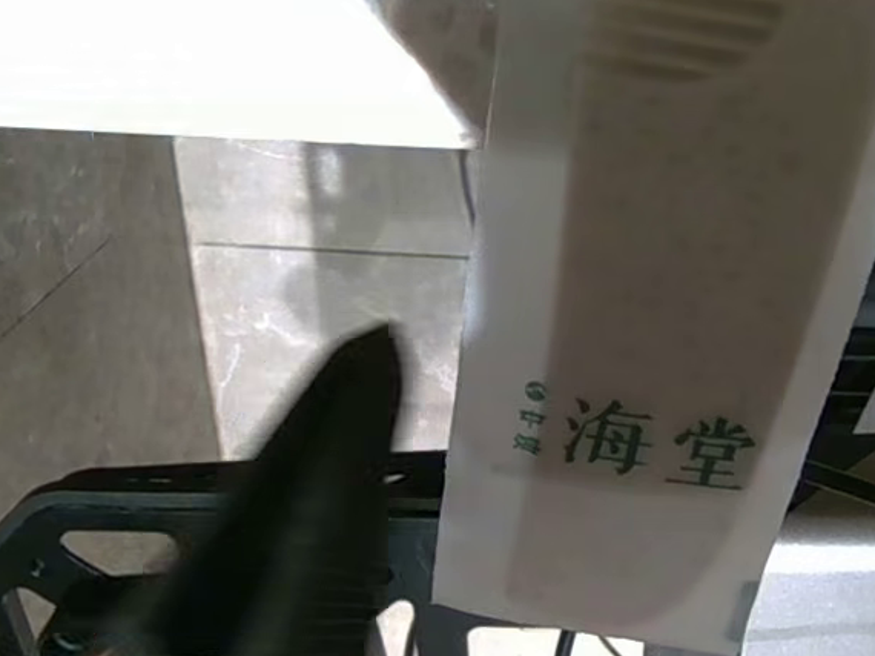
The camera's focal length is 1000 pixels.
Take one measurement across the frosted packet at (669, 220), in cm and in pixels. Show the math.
Real span ~ 3.9 cm
Edges: (479, 185), (873, 258)
Apparent span = sqrt((873 - 479)**2 + (258 - 185)**2) = 401 px
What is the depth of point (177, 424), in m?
1.040
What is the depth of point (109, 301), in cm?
87.1
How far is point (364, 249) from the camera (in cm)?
104.6
